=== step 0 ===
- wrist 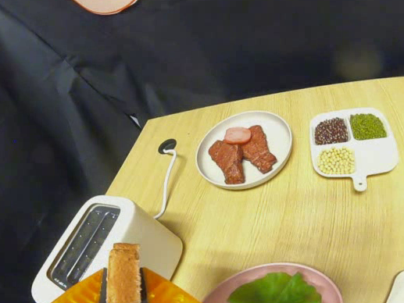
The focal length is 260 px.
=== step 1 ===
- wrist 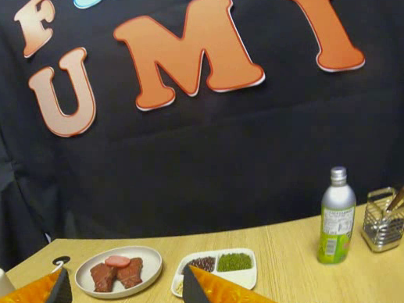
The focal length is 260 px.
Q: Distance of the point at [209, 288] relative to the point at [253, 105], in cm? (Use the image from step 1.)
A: I get 60.5 cm.
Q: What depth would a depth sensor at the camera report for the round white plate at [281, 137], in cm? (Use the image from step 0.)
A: The depth is 49.8 cm.
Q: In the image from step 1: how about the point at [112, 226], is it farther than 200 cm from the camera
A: No
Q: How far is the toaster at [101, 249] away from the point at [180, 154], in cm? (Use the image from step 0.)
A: I get 38.2 cm.
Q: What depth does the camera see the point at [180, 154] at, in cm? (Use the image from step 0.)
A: It's about 61.9 cm away.
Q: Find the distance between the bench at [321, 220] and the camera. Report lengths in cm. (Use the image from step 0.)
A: It's roughly 34.6 cm from the lens.
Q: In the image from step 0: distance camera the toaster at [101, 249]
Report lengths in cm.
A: About 26.3 cm.
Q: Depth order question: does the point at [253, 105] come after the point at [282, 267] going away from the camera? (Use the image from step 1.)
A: Yes
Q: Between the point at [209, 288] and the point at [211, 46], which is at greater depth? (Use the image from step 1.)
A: The point at [211, 46] is the more distant one.
